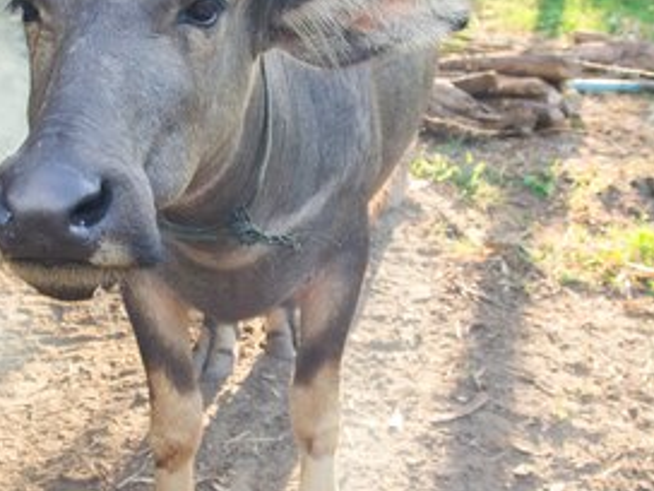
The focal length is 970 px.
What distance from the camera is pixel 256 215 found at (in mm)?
2373

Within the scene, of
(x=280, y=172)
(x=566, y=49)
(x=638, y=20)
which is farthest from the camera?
(x=638, y=20)

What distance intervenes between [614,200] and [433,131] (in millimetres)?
1218

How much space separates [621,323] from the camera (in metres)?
4.09

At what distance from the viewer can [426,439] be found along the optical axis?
3348 millimetres

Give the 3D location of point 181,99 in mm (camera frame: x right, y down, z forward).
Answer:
(-279, -280, 1833)

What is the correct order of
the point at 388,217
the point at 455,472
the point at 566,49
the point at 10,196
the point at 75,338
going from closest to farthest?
1. the point at 10,196
2. the point at 455,472
3. the point at 75,338
4. the point at 388,217
5. the point at 566,49

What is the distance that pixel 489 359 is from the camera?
3792mm

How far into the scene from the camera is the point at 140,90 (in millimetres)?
1741

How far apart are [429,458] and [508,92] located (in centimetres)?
348

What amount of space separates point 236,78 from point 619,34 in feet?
23.8

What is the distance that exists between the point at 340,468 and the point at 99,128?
1.84m

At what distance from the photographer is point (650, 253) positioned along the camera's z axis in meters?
4.52

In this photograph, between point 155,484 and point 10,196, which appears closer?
point 10,196

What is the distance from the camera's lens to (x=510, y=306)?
4156 millimetres

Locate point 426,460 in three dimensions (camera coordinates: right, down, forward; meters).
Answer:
(0.31, 0.69, 3.25)

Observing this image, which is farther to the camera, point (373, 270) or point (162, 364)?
point (373, 270)

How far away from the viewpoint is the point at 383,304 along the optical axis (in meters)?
4.12

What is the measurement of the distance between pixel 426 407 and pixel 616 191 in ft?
7.35

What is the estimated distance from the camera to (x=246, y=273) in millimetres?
2464

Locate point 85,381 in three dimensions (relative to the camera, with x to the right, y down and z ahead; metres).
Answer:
(-0.89, 0.51, 3.51)

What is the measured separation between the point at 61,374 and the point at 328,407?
4.26 ft

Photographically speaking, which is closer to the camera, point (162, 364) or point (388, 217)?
point (162, 364)
